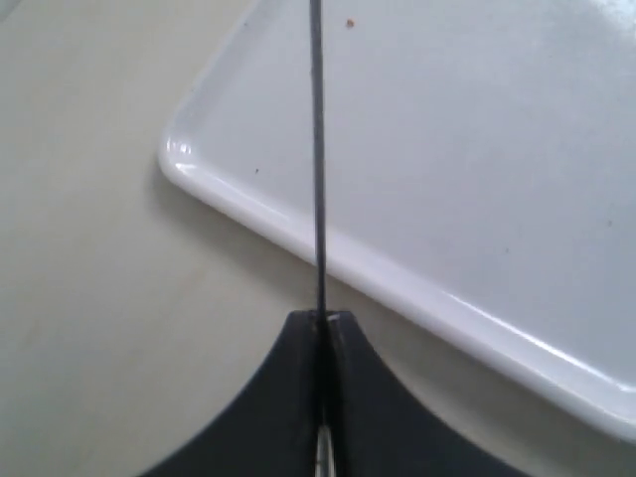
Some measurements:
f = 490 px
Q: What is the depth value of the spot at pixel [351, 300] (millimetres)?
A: roughly 203 millimetres
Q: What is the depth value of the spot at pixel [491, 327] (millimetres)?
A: roughly 183 millimetres
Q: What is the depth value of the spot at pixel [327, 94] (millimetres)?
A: roughly 248 millimetres
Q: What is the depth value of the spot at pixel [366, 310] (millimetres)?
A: roughly 200 millimetres
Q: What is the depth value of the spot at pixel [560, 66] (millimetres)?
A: roughly 216 millimetres
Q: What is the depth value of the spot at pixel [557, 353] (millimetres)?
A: roughly 175 millimetres
